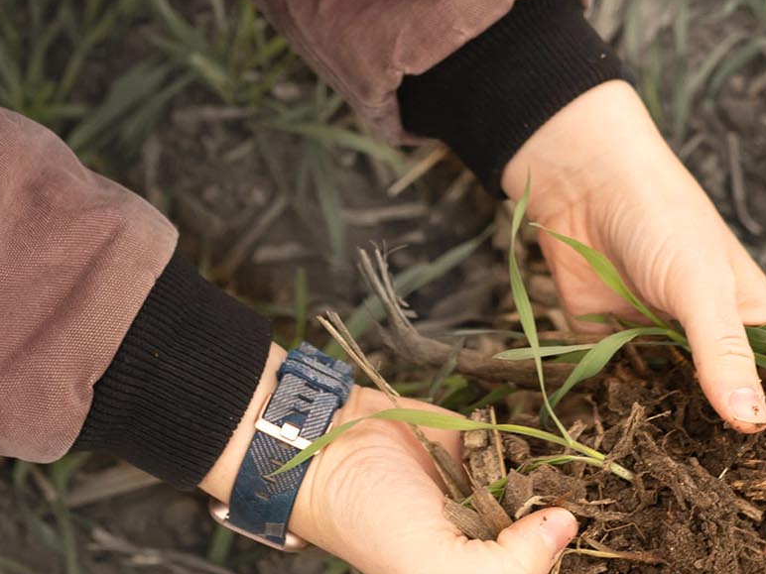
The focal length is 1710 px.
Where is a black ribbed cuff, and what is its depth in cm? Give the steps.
Pixel: (179, 379)
Edge pixels: (139, 466), (219, 289)
Apparent size = sqrt((219 - 139)^2 + (466 - 289)^2) = 194 px
Real size: about 7.3 cm
Depth = focal length * real size / apparent size = 1710 * 7.3 / 194 = 64.3 cm
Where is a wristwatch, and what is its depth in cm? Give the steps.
Pixel: (282, 445)
Edge pixels: (249, 536), (321, 352)
Apparent size = sqrt((321 - 249)^2 + (536 - 352)^2) = 198 px
Real size: about 7.7 cm
Depth = focal length * real size / apparent size = 1710 * 7.7 / 198 = 66.5 cm
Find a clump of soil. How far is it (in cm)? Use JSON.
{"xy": [671, 540], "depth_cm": 62.6}
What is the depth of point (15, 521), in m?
0.78
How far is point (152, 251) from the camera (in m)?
0.63
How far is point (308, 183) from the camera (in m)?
0.81
